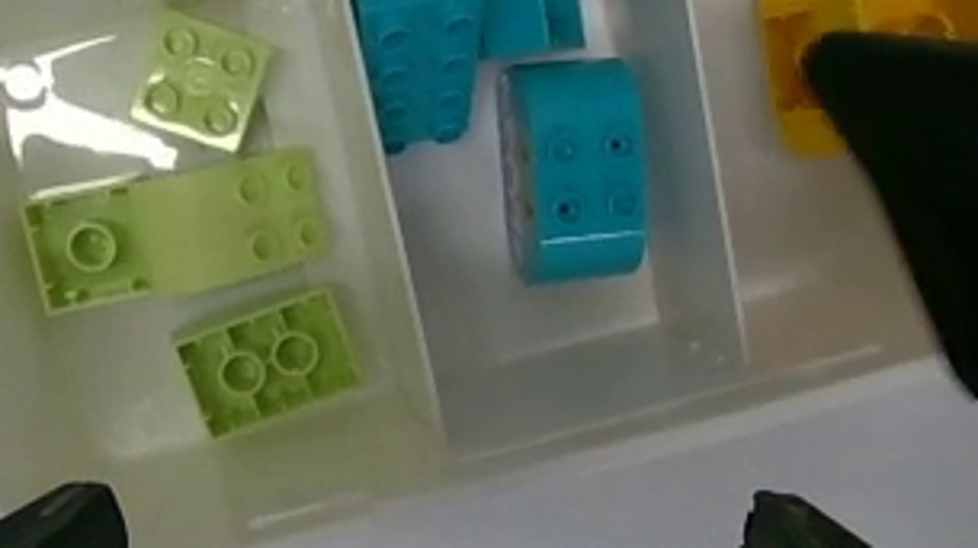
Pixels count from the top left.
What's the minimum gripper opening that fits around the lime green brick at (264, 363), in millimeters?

~32 mm.

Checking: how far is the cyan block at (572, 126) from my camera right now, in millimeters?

~343 mm.

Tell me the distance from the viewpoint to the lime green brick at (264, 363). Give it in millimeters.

~362 mm.

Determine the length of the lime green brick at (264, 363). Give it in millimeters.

~47 mm.

